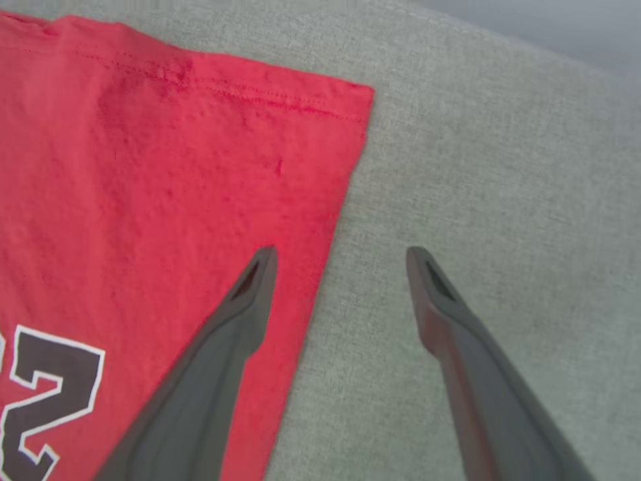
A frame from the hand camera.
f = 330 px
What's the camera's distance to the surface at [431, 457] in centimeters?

17

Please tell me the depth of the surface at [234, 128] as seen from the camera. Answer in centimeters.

16

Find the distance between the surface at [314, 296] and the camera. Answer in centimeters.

16

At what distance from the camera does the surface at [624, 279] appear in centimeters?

16

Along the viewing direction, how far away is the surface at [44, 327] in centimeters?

17

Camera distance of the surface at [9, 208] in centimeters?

16

